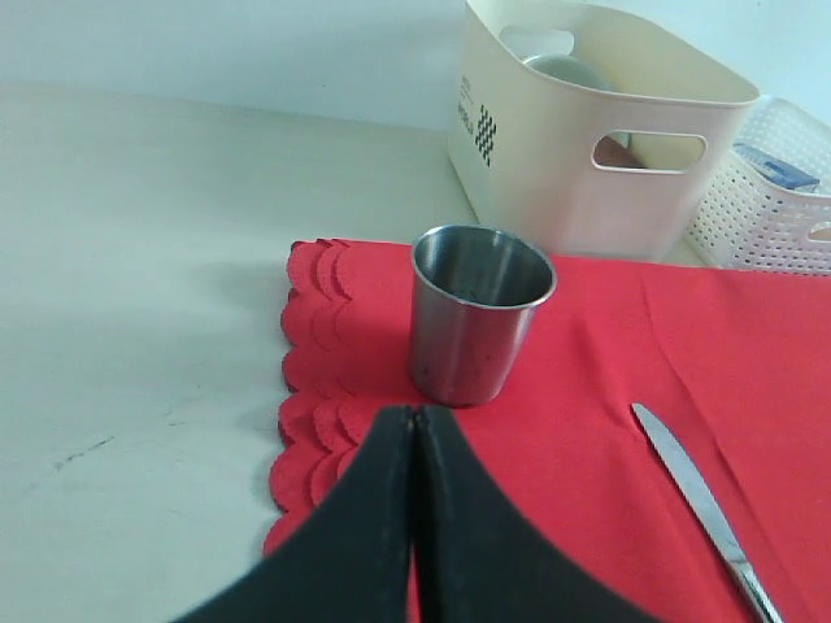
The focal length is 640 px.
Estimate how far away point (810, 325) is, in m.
0.455
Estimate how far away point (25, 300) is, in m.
0.379
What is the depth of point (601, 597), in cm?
6.3
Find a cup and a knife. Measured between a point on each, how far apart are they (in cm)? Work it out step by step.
Cup: pixel (483, 282), depth ≈ 36.0 cm
Knife: pixel (670, 451), depth ≈ 35.0 cm
Difference across the image ≈ 13.6 cm
Depth difference = 36.0 − 35.0 = 1.0 cm
Total distance = √(difference across the image² + depth difference²) = √(13.6² + 1.0²) = 13.6 cm
